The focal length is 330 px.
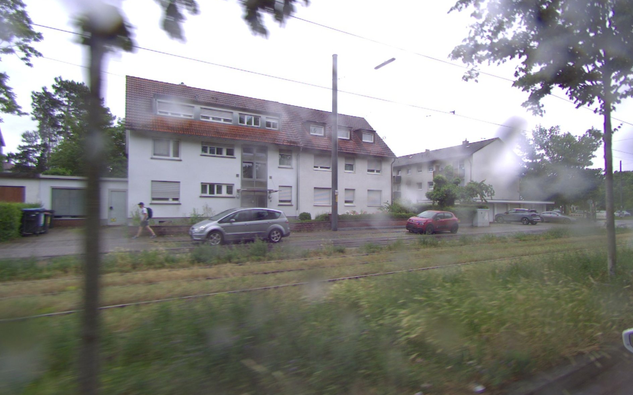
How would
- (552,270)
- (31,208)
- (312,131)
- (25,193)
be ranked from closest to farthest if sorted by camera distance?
(552,270), (31,208), (25,193), (312,131)

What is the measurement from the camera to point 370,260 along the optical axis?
9.24m

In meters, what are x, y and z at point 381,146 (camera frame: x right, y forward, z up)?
(6.20, 31.71, 4.70)

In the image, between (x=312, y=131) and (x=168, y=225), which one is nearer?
(x=168, y=225)

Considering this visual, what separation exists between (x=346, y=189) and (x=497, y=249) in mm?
18105

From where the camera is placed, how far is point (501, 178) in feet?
165

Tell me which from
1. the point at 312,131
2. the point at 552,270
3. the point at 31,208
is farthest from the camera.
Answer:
the point at 312,131

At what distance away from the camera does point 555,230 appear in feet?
66.3

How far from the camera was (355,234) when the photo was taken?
1867cm

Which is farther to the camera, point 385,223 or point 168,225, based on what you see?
point 385,223

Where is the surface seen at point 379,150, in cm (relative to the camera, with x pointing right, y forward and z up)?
(583, 3090, 420)

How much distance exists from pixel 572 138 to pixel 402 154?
27000 mm

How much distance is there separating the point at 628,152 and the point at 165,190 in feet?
74.0

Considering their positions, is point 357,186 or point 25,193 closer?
point 25,193

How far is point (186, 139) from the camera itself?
22.7 meters

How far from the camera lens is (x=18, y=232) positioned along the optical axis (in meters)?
15.6

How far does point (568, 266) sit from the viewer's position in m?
5.62

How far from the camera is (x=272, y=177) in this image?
25.8 m

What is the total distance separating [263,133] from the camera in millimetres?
25437

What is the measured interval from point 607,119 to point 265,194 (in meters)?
21.7

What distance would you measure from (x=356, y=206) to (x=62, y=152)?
36904 mm

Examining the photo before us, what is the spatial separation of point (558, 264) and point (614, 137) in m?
2.49

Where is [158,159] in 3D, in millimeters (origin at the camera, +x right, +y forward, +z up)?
(-10385, 21804, 2370)
